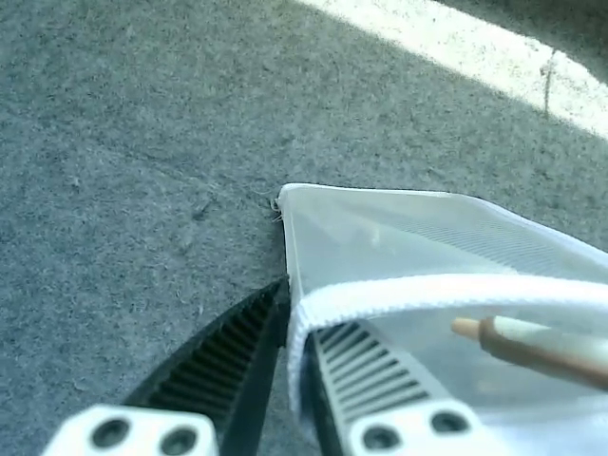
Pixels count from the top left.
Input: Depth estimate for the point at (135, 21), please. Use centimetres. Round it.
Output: 30cm
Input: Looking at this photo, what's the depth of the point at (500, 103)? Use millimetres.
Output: 317mm
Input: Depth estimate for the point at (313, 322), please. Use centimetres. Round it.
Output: 11cm
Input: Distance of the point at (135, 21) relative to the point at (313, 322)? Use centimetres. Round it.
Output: 29cm
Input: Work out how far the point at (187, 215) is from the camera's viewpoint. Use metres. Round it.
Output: 0.29m
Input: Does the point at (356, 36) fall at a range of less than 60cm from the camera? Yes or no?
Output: yes
